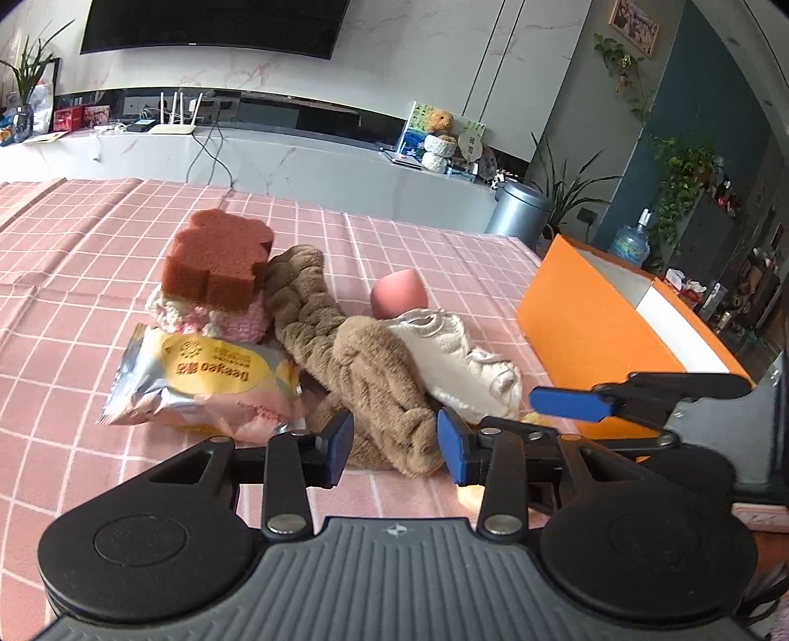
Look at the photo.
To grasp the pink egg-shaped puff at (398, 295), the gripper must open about 2.0 in.
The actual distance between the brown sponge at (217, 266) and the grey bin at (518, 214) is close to 56.7 in.
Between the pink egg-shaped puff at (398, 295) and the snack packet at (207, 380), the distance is 7.0 in.
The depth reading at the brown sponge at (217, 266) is 8.7 in.
